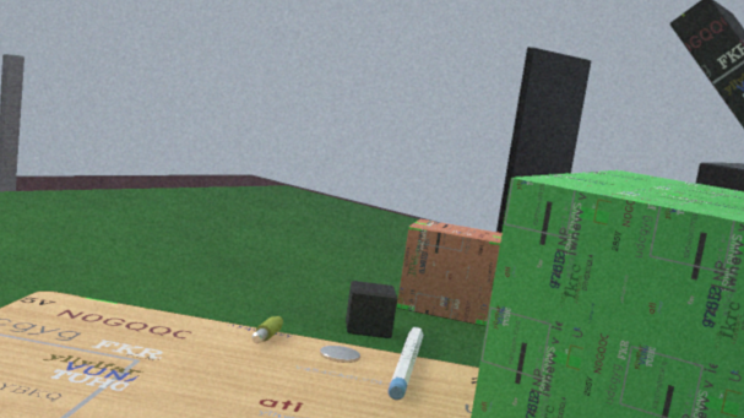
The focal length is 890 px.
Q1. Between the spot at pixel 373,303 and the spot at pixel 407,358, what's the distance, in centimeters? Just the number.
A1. 6

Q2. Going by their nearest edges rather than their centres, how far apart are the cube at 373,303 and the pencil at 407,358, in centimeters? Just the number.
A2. 1

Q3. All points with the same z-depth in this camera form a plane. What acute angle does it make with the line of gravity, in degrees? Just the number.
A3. 9

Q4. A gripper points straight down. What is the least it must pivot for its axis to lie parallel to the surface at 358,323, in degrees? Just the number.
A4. 0

